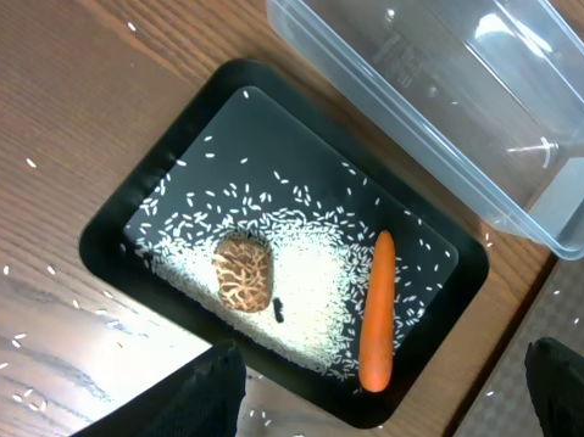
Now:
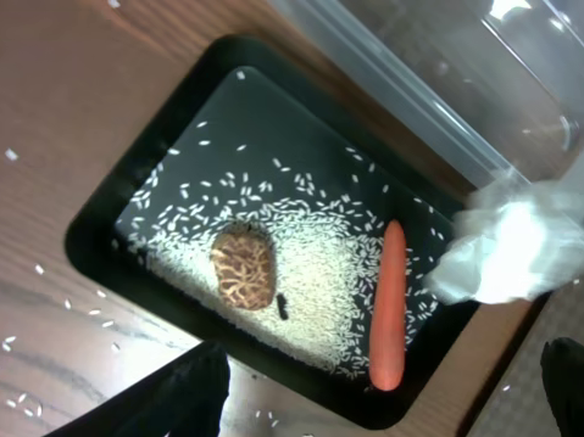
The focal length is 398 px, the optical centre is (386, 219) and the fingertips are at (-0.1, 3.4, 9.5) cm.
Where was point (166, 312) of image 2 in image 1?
[170, 312]
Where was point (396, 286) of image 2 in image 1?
[386, 293]
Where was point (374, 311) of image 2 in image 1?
[365, 316]
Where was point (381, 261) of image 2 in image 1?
[371, 268]
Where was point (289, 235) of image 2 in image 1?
[286, 243]
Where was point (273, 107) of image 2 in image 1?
[275, 124]
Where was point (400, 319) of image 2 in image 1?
[389, 324]
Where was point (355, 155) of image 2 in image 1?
[350, 169]
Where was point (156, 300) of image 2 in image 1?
[161, 301]
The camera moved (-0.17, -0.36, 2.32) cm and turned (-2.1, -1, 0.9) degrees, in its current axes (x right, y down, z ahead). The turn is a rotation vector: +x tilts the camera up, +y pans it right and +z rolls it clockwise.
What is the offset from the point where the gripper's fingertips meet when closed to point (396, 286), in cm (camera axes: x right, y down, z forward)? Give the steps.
Match in image 1: (386, 293)
Lens distortion: small
Without the rotation = (386, 293) rotated by (2.1, 1, -0.9) degrees = (394, 278)
Shift in y = 278 - 286 = -8 px, too small to triangulate
Depth by eye: about 32.0 cm
Right of the camera = (x - centre x) * depth / focal length = (396 - 386) * 32.0 / 398 = 0.8 cm
Down from the camera = (y - centre y) * depth / focal length = (286 - 219) * 32.0 / 398 = 5.4 cm
From the fingertips = (right, down, depth) - fingertips = (0.8, 5.4, 32.0) - (-0.1, 3.4, 9.5) = (0.9, 2.0, 22.5) cm
Would closing now pinch that exact spot? no
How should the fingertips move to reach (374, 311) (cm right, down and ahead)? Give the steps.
Match in image 1: (365, 316)
Lens distortion: small
Without the rotation = (365, 316) rotated by (2.1, 1, -0.9) degrees = (374, 301)
Shift in y = 301 - 311 = -10 px
Pixels from centre = 301 - 219 = 82 px
Depth = (focal length * move down - pixels from centre * move ahead) / shift = (398 * (-0.36) - 82 * 2.32) / (-10) = (-143.28 - 190.24) / (-10) = -333.52 / (-10) = 33.4 cm
Right of the camera = (x - centre x) * depth / focal length = (374 - 386) * 33.4 / 398 = -1.0 cm
Down from the camera = (y - centre y) * depth / focal length = (311 - 219) * 33.4 / 398 = 7.7 cm
From the fingertips = (right, down, depth) - fingertips = (-1.0, 7.7, 33.4) - (-0.1, 3.4, 9.5) = (-0.9, 4.3, 23.9) cm
Would closing now pinch that exact spot? no
